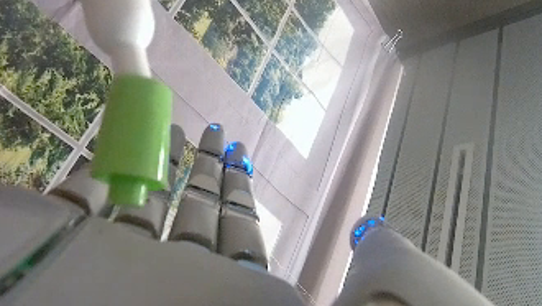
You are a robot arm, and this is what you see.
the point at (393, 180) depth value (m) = 1.80
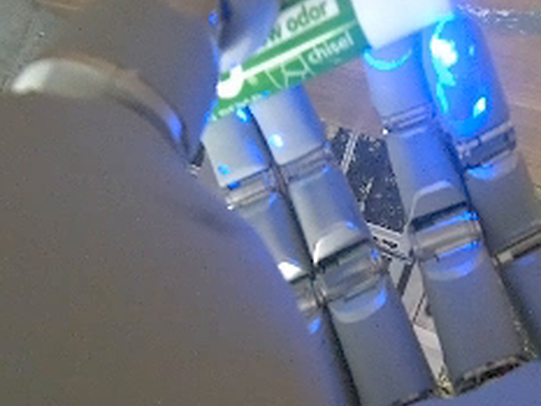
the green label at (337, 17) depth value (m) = 0.13
